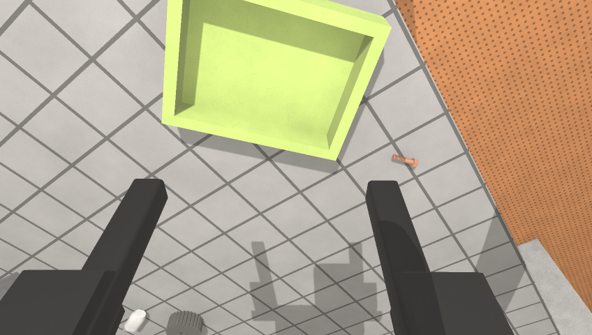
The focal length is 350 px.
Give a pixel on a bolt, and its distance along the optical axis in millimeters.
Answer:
(407, 160), 280 millimeters

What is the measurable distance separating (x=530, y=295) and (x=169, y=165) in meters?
0.42

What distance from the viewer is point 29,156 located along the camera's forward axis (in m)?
0.28

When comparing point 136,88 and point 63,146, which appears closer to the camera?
point 136,88

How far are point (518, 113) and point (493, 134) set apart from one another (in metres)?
0.08

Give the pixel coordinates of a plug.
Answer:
(135,321)

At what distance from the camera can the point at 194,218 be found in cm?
32.1

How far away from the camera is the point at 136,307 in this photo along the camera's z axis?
40.7 cm

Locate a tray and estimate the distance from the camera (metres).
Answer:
(269, 70), 0.235 metres

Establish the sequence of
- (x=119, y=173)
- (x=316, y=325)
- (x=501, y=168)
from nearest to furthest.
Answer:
(x=119, y=173)
(x=316, y=325)
(x=501, y=168)

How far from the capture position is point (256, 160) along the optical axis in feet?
0.93

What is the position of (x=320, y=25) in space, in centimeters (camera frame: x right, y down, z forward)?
(1.5, -8.8, 21.8)

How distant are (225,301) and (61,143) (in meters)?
0.24

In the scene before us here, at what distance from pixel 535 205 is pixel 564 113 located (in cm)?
36.5

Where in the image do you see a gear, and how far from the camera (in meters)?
(184, 324), 0.400 meters

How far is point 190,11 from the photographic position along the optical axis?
21.2 cm

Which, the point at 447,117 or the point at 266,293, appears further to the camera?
the point at 266,293

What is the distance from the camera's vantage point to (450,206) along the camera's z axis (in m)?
0.32

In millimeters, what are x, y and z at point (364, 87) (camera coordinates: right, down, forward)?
(43, -50, 222)

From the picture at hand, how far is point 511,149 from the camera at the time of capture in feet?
3.53

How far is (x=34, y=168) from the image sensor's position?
284mm
